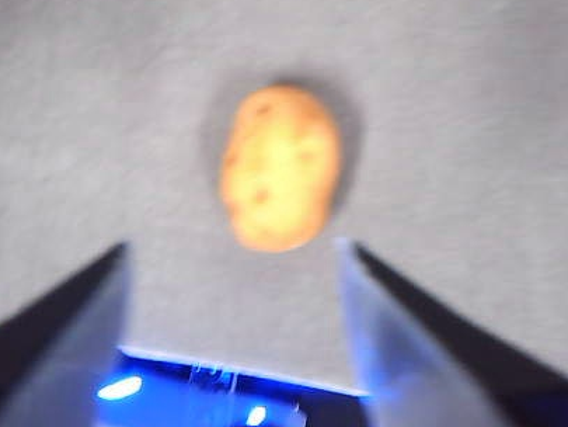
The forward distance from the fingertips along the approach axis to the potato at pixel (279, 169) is 188 mm.
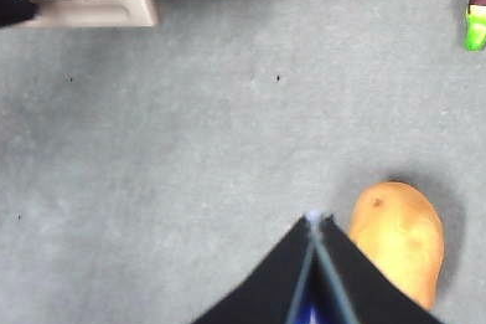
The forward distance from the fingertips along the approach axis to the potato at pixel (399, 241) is 180 mm.
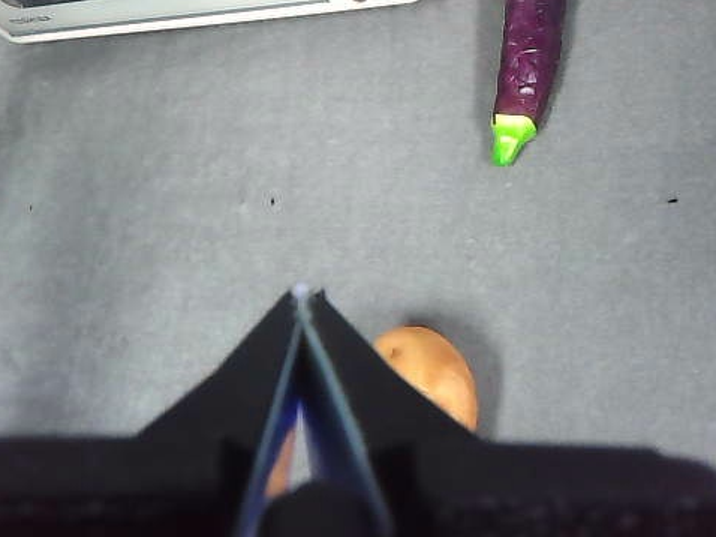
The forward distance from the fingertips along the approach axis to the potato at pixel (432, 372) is 176 mm.
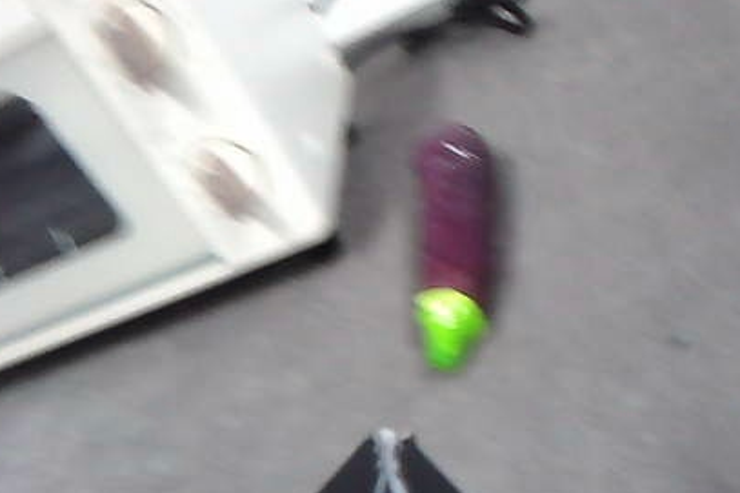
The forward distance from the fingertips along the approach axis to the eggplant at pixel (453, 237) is 246 mm.
